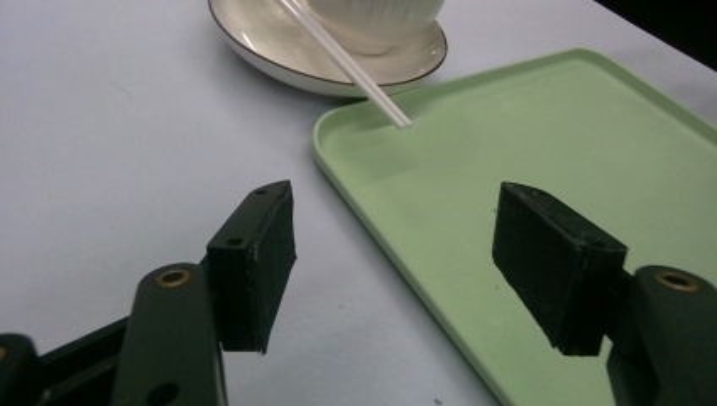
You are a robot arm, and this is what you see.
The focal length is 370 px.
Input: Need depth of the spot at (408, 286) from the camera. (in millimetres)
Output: Approximately 186 mm
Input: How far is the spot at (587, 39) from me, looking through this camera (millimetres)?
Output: Approximately 458 mm
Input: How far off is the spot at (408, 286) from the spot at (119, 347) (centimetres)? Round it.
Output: Approximately 14 cm
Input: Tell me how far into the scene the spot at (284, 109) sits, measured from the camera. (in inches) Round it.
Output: Approximately 10 in
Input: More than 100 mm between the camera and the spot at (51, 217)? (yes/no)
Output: Yes
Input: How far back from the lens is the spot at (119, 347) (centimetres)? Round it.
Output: Approximately 7 cm
